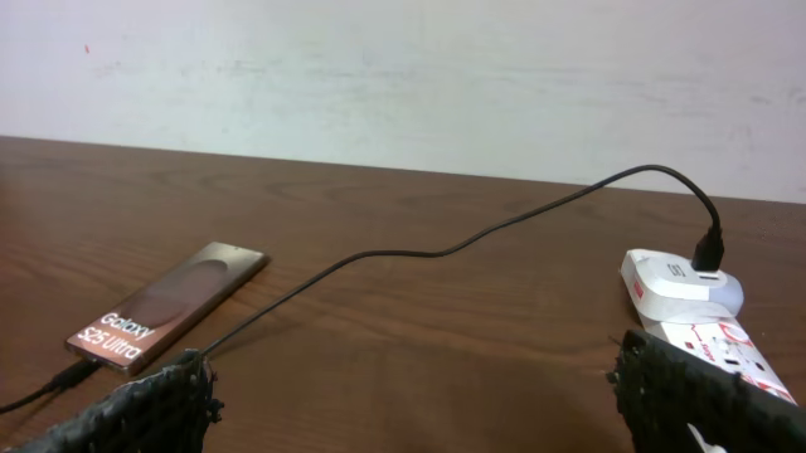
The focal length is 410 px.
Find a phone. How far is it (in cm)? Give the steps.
Position in the image: (130, 335)
Edge pixels: (97, 359), (254, 250)
Apparent size = √((254 - 97)² + (359 - 250)²) = 191 px
True size ≈ 15.8 cm
Depth = focal length × true size / apparent size = 410 × 15.8 / 191 = 33.9 cm
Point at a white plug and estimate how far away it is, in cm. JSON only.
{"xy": [681, 296], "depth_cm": 29.8}
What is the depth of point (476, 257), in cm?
43.3
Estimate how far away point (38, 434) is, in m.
0.260
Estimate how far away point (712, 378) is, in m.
0.069
